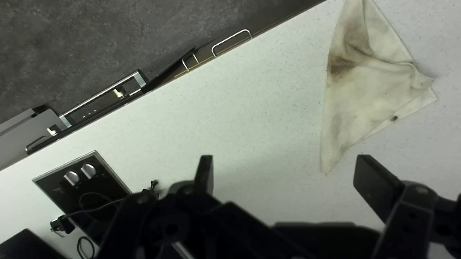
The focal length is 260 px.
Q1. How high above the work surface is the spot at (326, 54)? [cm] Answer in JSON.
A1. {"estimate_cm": 0.0}

